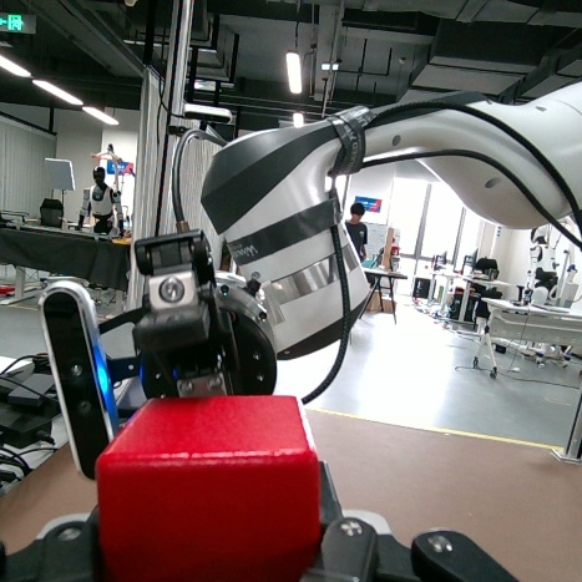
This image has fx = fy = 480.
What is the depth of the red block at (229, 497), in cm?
11.0
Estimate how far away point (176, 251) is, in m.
0.209
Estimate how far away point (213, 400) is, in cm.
15.4
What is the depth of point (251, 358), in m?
0.292
